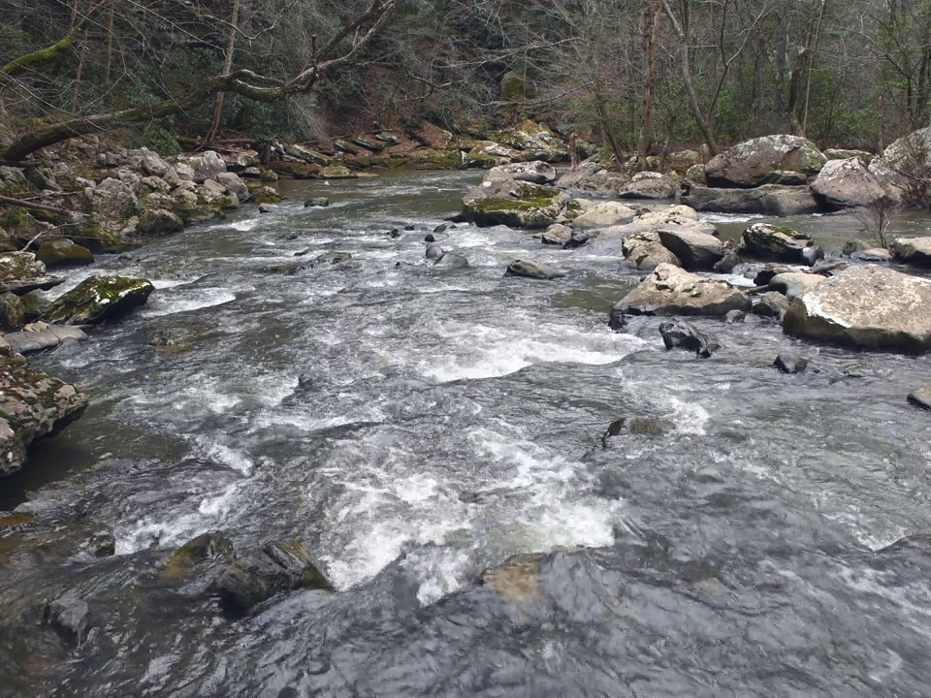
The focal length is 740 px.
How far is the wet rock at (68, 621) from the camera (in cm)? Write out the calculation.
Endpoints: (69, 595), (70, 645)
Actual size ≈ 23.7 cm
Size in pixels = sqrt((70 - 69)^2 + (645 - 595)^2) = 50 px
Depth = focal length * actual size / size in pixels = 740 * 23.7 / 50 = 350.8 cm
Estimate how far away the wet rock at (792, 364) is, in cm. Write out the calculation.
Endpoints: (772, 363), (807, 363)
Actual size ≈ 30.8 cm
Size in pixels = 807 - 772 = 35 px
Depth = focal length * actual size / size in pixels = 740 * 30.8 / 35 = 651.2 cm
